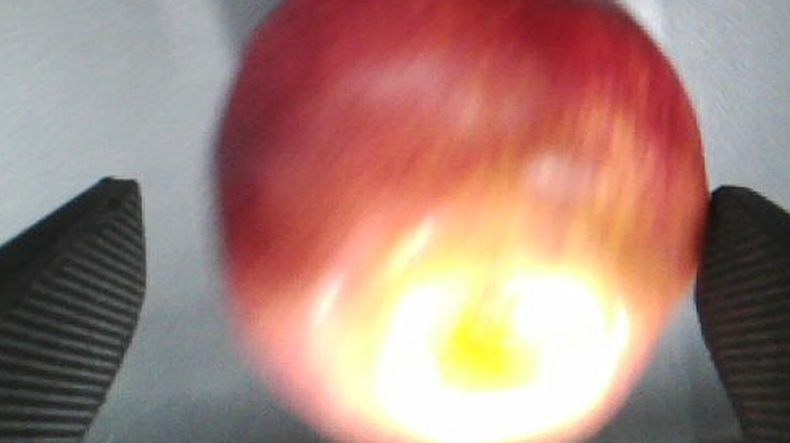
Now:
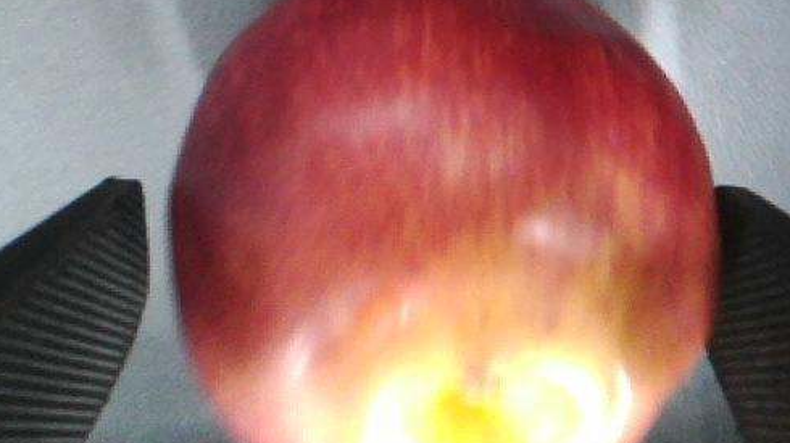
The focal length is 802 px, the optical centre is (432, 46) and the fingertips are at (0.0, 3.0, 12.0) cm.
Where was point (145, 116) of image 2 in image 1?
[170, 93]
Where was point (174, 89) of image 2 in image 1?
[198, 67]
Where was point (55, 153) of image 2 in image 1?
[83, 128]
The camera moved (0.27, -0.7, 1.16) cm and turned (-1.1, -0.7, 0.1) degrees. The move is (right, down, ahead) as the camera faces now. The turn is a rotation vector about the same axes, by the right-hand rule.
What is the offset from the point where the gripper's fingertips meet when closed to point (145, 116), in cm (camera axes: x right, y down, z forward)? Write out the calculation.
Same point in image 1: (170, 93)
Lens distortion: small
With the camera's turn undone = (170, 93) rotated by (1.1, 0.7, -0.1) degrees = (181, 78)
Shift in y = 78 - 116 = -38 px
Pixels from centre = 78 - 46 = 32 px
Depth = (focal length * move down - pixels from centre * move ahead) / shift = (802 * (-0.7) - 32 * 1.16) / (-38) = (-561.4 - 37.12) / (-38) = -598.52 / (-38) = 15.8 cm
Right of the camera = (x - centre x) * depth / focal length = (145 - 432) * 15.8 / 802 = -5.7 cm
Down from the camera = (y - centre y) * depth / focal length = (116 - 46) * 15.8 / 802 = 1.4 cm
From the fingertips = (right, down, depth) - fingertips = (-5.7, 1.4, 15.8) - (0.0, 3.0, 12.0) = (-5.7, -1.6, 3.8) cm
Would the fingertips close on that exact spot? no
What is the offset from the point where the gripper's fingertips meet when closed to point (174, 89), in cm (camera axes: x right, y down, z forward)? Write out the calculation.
Same point in image 1: (198, 67)
Lens distortion: small
With the camera's turn undone = (198, 67) rotated by (1.1, 0.7, -0.1) degrees = (209, 52)
Shift in y = 52 - 89 = -37 px
Pixels from centre = 52 - 46 = 6 px
Depth = (focal length * move down - pixels from centre * move ahead) / shift = (802 * (-0.7) - 6 * 1.16) / (-37) = (-561.4 - 6.96) / (-37) = -568.36 / (-37) = 15.4 cm
Right of the camera = (x - centre x) * depth / focal length = (174 - 432) * 15.4 / 802 = -5.0 cm
Down from the camera = (y - centre y) * depth / focal length = (89 - 46) * 15.4 / 802 = 0.8 cm
From the fingertips = (right, down, depth) - fingertips = (-5.0, 0.8, 15.4) - (0.0, 3.0, 12.0) = (-5.0, -2.2, 3.4) cm
Would the fingertips close on that exact spot? no
